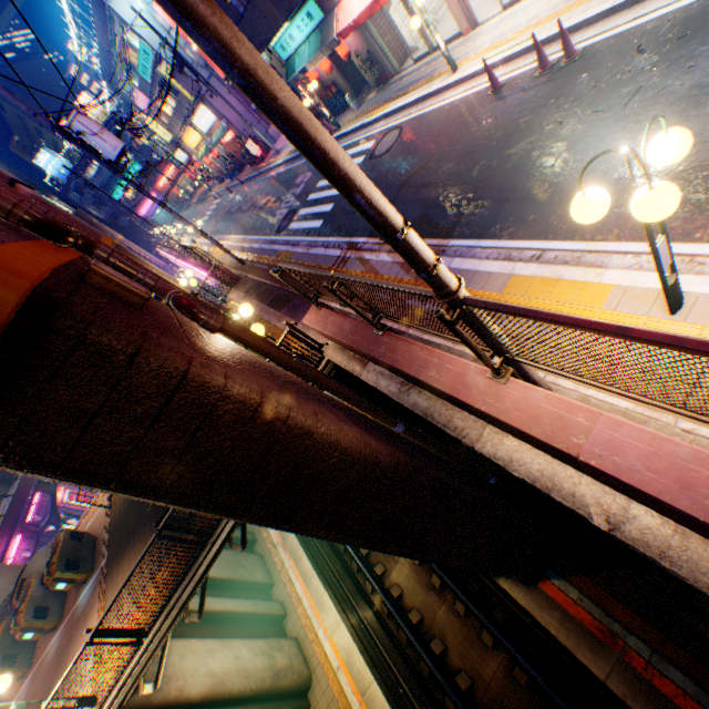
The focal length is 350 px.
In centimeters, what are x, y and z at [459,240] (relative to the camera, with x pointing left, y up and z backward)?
(-220, 239, -746)

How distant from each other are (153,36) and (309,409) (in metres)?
30.9

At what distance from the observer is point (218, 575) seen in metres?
13.1

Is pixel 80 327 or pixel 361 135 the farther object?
pixel 361 135

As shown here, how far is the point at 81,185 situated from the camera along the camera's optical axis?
60.8m

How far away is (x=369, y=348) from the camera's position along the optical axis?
5.80 m

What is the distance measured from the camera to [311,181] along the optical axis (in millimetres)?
17062

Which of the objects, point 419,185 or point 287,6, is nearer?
point 419,185

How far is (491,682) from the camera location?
367 inches

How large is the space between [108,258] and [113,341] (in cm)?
220

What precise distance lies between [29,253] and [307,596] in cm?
1424

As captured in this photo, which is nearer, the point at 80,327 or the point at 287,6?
the point at 80,327

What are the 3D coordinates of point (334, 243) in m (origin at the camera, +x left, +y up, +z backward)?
(0.68, 3.71, -11.80)

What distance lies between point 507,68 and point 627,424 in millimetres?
10543

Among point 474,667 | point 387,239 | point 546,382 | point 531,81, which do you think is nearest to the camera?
point 387,239

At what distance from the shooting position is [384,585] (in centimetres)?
1258

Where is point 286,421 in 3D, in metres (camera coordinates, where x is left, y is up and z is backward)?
(0.74, -0.73, -3.85)

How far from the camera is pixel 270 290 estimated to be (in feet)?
42.6

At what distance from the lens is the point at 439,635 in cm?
1067

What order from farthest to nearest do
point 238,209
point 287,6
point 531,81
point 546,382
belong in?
point 238,209, point 287,6, point 531,81, point 546,382

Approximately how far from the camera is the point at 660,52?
241 inches

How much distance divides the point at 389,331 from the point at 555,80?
714 centimetres

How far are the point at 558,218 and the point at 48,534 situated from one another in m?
36.6
